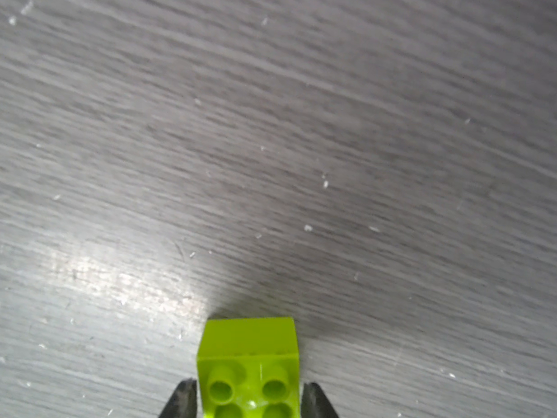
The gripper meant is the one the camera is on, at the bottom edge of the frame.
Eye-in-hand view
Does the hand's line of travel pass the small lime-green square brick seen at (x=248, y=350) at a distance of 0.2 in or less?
No.
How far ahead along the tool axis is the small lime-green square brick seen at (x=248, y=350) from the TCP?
0.6 cm.
